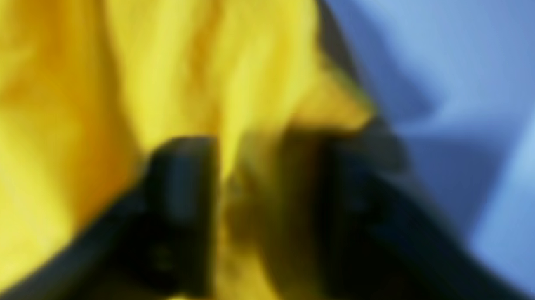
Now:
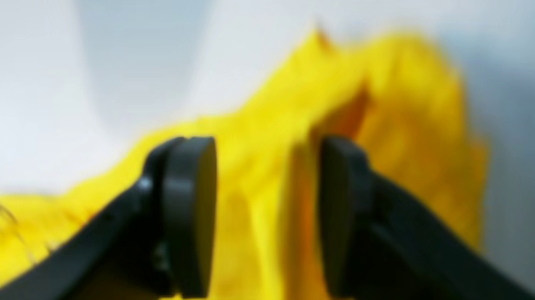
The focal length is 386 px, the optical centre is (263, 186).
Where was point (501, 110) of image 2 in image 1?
out of view
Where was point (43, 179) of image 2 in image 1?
out of view
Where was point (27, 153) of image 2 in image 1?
out of view
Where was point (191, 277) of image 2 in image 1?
on the gripper
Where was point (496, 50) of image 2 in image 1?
out of view
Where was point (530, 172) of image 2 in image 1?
out of view
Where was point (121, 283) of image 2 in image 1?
on the gripper
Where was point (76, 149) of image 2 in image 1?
out of view
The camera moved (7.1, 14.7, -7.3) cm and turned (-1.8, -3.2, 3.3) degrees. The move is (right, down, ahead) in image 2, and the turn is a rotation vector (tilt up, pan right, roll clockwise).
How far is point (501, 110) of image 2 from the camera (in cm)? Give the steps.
Same point in image 1: out of view, so can't triangulate
Depth by eye ≈ 15.3 cm
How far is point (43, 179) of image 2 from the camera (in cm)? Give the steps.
Same point in image 1: out of view, so can't triangulate
Depth by eye ≈ 24.1 cm
